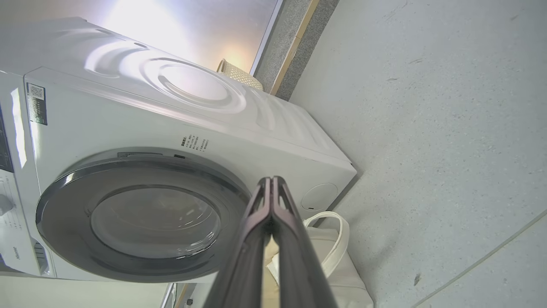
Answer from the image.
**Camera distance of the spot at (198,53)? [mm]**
1244 mm

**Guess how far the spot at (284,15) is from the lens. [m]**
1.149 m

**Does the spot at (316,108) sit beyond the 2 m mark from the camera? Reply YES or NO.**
NO

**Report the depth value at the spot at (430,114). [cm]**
48.2 cm

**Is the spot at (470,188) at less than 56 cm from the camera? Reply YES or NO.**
YES

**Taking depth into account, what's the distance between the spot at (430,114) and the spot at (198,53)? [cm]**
121.9 cm

